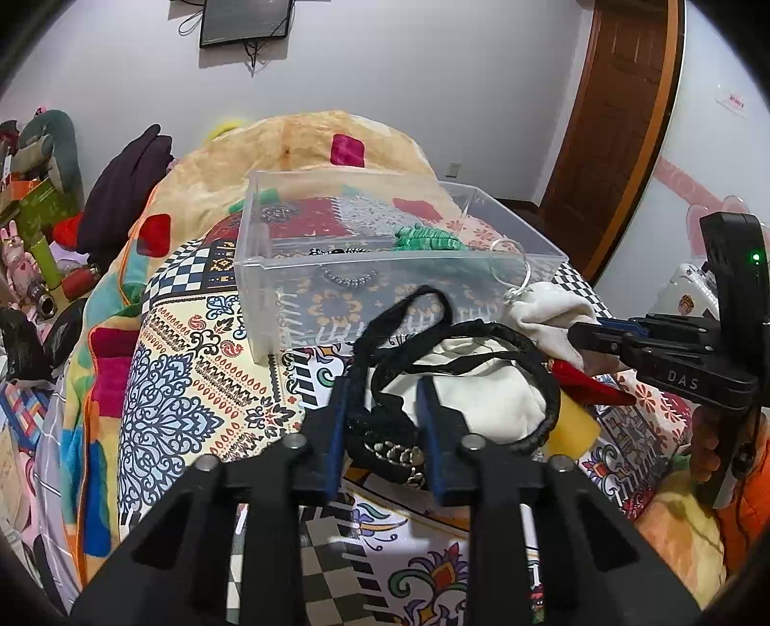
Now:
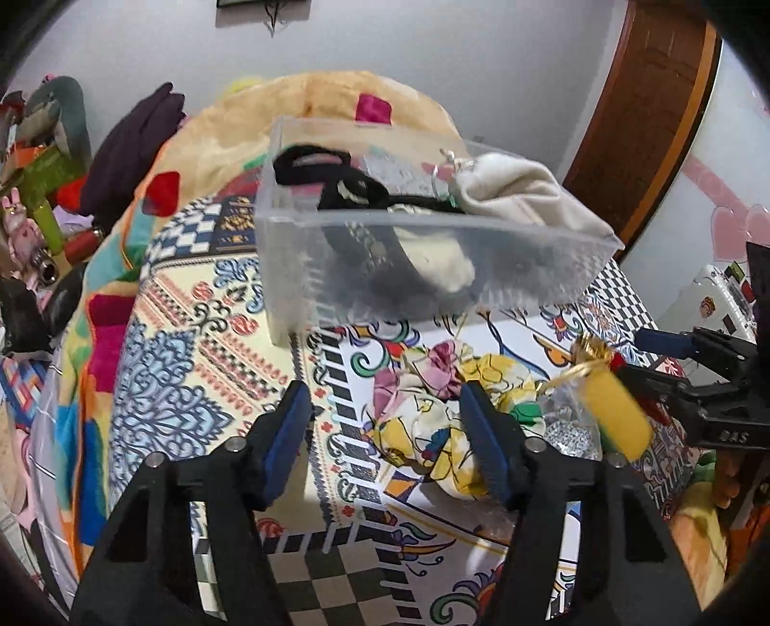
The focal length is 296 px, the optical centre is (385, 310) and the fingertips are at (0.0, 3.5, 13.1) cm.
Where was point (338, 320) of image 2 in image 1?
[307, 343]
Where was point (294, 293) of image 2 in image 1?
[270, 322]
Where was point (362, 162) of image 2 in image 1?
[334, 203]
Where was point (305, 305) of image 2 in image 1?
[280, 331]
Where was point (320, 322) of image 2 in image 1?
[292, 345]
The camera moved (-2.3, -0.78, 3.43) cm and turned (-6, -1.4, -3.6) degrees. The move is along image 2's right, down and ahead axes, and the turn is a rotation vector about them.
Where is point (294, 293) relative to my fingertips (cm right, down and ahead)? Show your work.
Match in image 1: (270, 322)
Lens distortion: too large to triangulate
Depth ~ 12.9 cm
Right of the camera = (x - centre x) * depth / focal length = (294 - 385) * 12.9 / 296 = -4.0 cm
Down from the camera = (y - centre y) * depth / focal length = (293 - 310) * 12.9 / 296 = -0.7 cm
From the fingertips = (right, down, depth) - fingertips = (-4.0, -0.7, 12.9) - (0.0, 3.5, 13.1) = (-4.0, -4.2, -0.2) cm
If I closed now, would that point be between the fingertips? no
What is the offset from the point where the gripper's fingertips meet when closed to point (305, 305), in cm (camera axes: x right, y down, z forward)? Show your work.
Match in image 1: (280, 331)
Lens distortion: too large to triangulate
Depth ~ 13.9 cm
Right of the camera = (x - centre x) * depth / focal length = (305 - 385) * 13.9 / 296 = -3.8 cm
Down from the camera = (y - centre y) * depth / focal length = (305 - 310) * 13.9 / 296 = -0.2 cm
From the fingertips = (right, down, depth) - fingertips = (-3.8, -0.2, 13.9) - (0.0, 3.5, 13.1) = (-3.8, -3.7, 0.8) cm
If I closed now, would that point be between the fingertips? no
